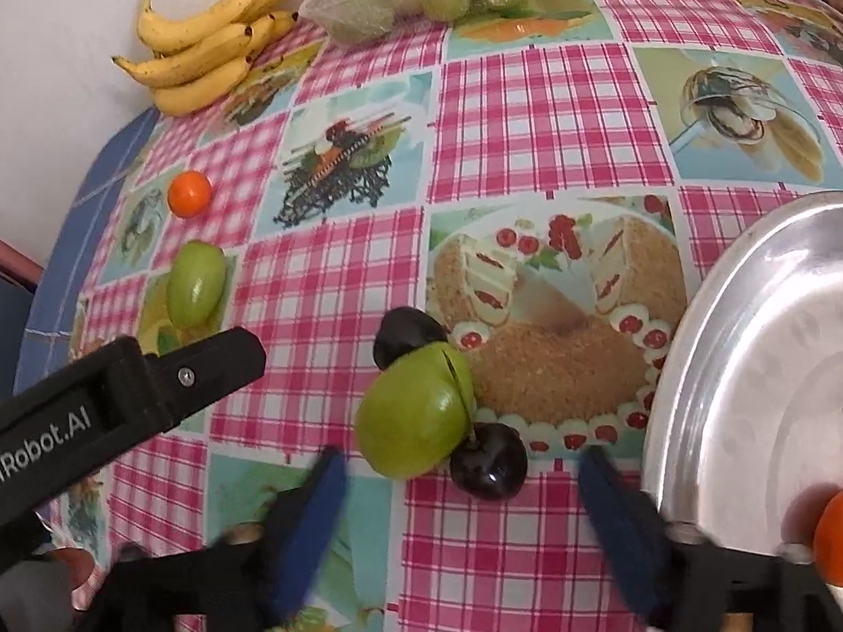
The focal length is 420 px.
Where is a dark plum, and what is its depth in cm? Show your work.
Pixel: (489, 464)
Edges: (449, 461), (526, 461)
Size in pixels = 526 − 449 = 77 px
True size ≈ 2.7 cm
Depth = focal length × true size ÷ size in pixels = 420 × 2.7 ÷ 77 = 14.7 cm
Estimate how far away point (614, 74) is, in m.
0.20
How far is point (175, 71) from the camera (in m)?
0.29
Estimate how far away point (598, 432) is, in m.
0.15
